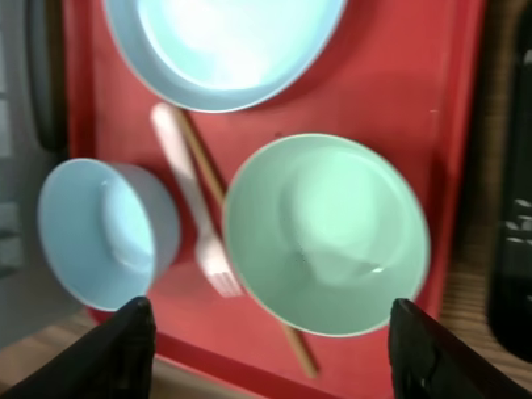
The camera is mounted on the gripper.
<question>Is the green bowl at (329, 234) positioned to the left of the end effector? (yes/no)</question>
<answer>No</answer>
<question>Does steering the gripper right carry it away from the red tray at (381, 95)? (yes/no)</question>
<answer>No</answer>
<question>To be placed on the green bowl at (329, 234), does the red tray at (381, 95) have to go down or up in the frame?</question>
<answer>Down</answer>
